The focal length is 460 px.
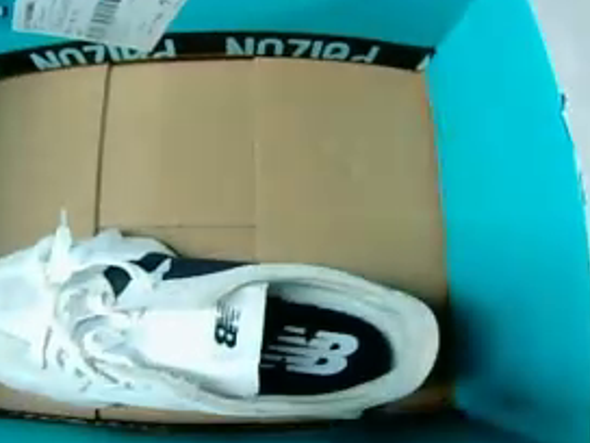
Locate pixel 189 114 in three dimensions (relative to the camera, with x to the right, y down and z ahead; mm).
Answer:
(-77, -82, 334)

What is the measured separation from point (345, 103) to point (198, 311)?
214 mm

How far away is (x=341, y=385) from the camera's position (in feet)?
0.81

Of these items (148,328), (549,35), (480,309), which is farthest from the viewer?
(549,35)

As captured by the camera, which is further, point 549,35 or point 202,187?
point 549,35

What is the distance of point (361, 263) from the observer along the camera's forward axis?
319mm

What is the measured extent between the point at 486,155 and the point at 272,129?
0.15 metres

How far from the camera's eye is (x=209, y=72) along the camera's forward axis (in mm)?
344

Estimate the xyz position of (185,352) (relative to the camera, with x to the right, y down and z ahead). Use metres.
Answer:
(-0.049, 0.058, 0.196)

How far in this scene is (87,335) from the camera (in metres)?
0.20

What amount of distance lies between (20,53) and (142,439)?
0.30 meters

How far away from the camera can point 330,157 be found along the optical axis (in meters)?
0.34

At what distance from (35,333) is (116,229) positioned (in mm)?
109

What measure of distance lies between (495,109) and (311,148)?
0.446 feet

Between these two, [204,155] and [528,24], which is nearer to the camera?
[528,24]

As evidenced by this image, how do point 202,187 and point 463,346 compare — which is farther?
point 202,187

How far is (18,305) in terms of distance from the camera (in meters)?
0.22

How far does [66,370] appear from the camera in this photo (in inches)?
8.01

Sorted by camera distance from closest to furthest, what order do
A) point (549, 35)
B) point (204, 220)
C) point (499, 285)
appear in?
1. point (499, 285)
2. point (204, 220)
3. point (549, 35)

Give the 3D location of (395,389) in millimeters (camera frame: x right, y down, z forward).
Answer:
(50, 79, 207)

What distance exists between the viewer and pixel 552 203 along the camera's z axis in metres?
0.21

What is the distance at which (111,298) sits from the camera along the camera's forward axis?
0.21m

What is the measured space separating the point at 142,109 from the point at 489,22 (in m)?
0.25
